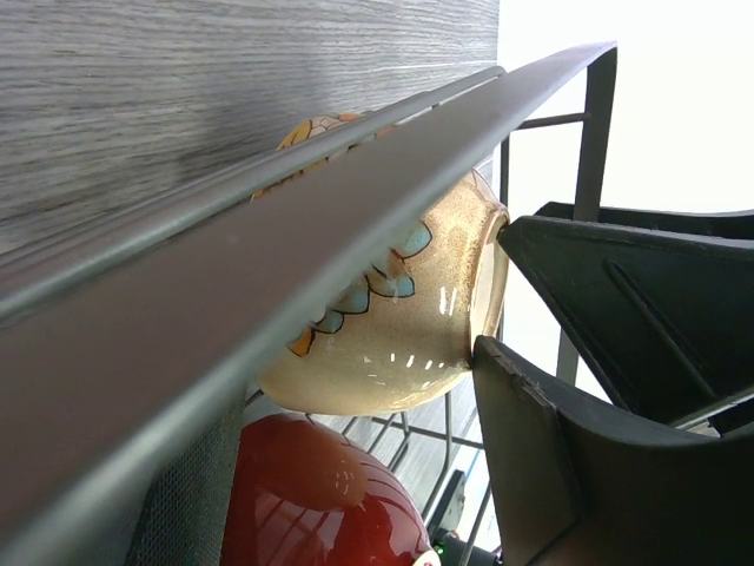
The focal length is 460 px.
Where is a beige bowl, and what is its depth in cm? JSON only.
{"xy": [401, 330], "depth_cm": 12.8}
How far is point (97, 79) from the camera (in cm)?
11.9
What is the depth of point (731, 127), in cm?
44.9
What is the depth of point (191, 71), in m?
0.14
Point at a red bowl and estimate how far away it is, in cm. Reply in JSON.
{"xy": [318, 495], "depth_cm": 14.2}
